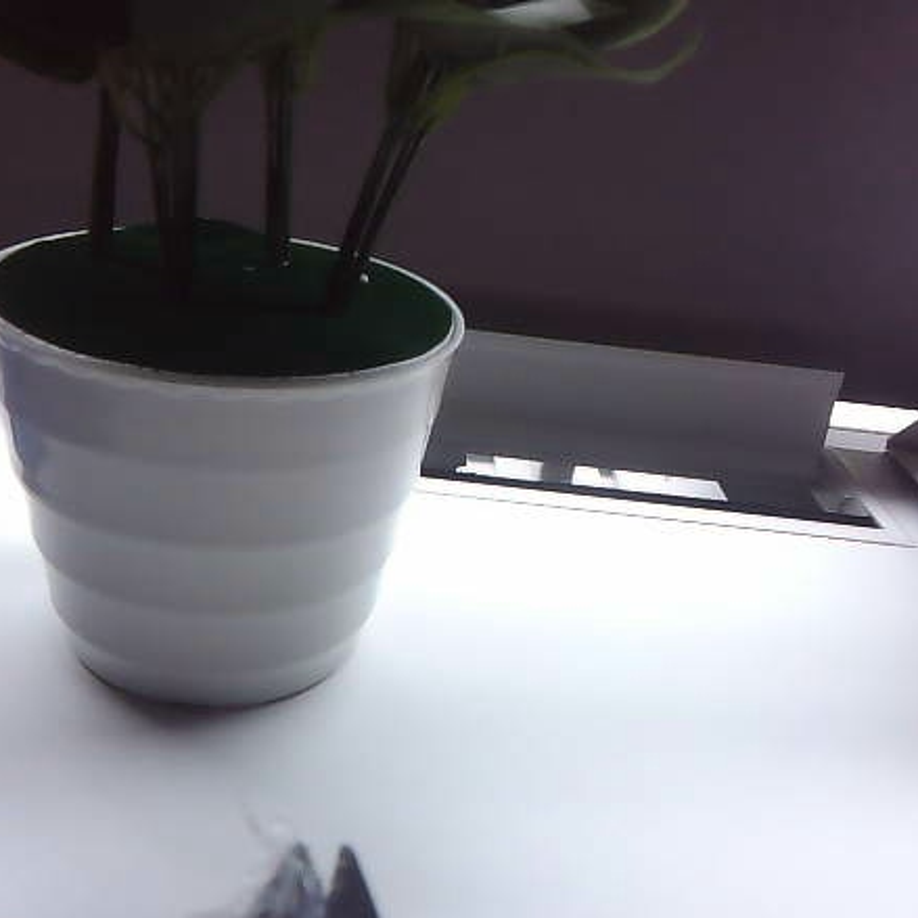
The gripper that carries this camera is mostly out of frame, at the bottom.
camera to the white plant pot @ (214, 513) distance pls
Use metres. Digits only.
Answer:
0.287
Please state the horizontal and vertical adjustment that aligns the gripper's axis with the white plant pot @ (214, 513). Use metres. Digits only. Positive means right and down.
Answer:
-0.052, 0.062
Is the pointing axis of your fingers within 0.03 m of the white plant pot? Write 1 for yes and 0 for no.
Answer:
0
